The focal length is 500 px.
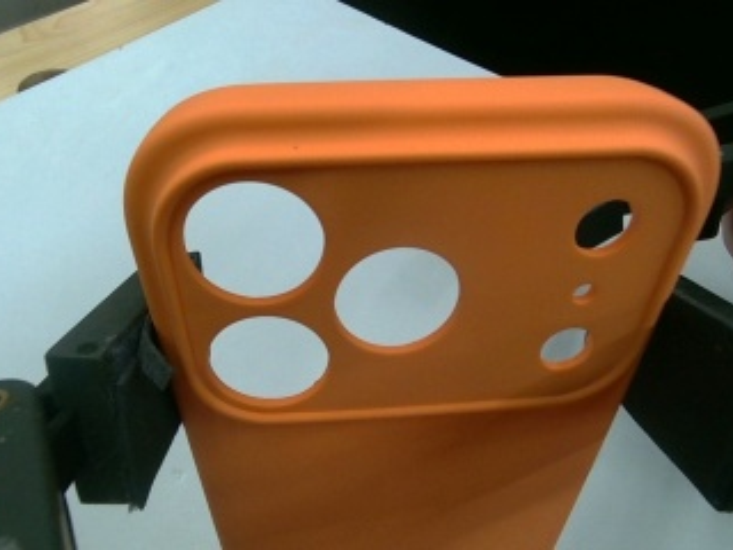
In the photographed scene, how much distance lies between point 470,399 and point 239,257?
0.700 ft

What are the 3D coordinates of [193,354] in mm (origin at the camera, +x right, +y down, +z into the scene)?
(-25, 12, 72)

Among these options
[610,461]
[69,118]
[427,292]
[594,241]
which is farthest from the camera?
[69,118]

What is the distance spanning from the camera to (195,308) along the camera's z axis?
0.067 m

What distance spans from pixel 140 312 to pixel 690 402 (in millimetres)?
80

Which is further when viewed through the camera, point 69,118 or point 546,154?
point 69,118

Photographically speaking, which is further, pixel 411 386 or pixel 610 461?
pixel 610 461

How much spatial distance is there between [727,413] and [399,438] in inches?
1.74

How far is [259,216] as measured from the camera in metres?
0.290

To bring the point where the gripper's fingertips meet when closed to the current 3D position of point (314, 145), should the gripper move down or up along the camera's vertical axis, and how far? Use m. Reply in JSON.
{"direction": "up", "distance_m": 0.020}

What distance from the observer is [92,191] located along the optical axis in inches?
10.93

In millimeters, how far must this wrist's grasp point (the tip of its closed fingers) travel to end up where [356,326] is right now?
147

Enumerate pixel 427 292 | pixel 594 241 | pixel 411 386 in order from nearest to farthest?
pixel 411 386, pixel 594 241, pixel 427 292

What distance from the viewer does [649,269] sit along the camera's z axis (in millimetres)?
69

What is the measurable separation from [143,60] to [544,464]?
0.386m

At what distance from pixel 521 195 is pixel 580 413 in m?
0.041

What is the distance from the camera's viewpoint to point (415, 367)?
72mm

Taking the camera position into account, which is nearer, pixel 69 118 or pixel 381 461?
pixel 381 461

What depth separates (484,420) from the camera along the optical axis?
0.078 m

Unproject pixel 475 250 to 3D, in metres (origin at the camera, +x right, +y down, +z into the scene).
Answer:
(0.013, -0.003, 0.062)

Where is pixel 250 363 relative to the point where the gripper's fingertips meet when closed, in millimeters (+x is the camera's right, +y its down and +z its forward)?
(-61, 36, 121)

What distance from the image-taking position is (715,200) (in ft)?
0.668

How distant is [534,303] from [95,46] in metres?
0.449

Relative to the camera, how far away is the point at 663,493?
9.24 inches

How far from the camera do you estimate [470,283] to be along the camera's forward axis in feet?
0.216

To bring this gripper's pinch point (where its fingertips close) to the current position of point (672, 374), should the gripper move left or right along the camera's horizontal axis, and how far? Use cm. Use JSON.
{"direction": "right", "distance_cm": 4.0}

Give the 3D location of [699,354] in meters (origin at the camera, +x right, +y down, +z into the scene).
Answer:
(0.046, 0.011, 0.071)
